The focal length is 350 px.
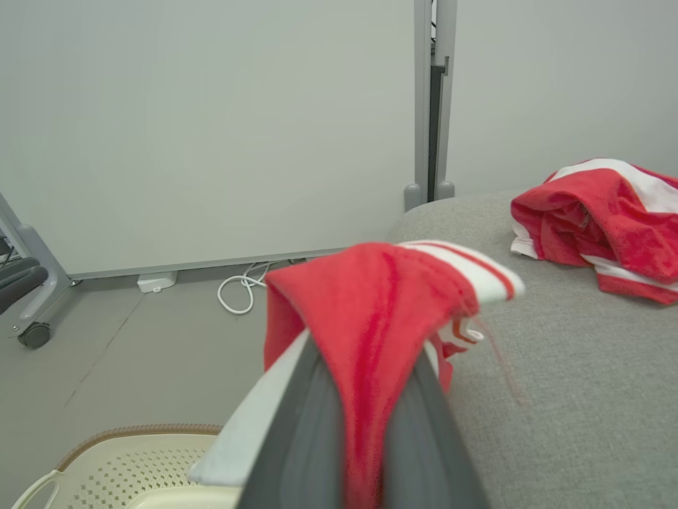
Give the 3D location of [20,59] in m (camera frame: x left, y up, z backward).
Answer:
(0.600, 0.367, -0.658)

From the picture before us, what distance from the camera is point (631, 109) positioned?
649mm

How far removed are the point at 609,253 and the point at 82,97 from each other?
2.968 feet

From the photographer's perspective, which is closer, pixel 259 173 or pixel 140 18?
pixel 140 18

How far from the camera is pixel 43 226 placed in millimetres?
884

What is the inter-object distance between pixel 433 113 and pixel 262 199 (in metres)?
0.425

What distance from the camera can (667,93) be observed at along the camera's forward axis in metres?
0.622

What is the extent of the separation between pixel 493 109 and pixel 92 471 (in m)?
0.899

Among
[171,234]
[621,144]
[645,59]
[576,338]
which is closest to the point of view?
[576,338]

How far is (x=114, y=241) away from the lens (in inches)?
35.58

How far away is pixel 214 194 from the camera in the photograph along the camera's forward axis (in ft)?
2.683

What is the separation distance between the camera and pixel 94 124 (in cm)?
72.8

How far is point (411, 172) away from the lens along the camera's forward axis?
774mm

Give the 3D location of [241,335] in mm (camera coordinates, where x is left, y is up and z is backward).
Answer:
(223, -186, -813)

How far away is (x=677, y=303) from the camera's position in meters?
0.258

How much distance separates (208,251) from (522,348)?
0.815m

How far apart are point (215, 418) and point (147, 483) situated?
0.480 feet

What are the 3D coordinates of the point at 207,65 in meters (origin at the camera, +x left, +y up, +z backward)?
(0.245, 0.353, -0.657)

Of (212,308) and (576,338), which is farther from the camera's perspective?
(212,308)

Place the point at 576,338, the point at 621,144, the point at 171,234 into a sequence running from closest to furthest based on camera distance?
the point at 576,338 < the point at 621,144 < the point at 171,234

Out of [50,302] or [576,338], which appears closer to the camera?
[576,338]

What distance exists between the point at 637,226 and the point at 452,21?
51.8 centimetres

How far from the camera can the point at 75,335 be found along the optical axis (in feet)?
2.913
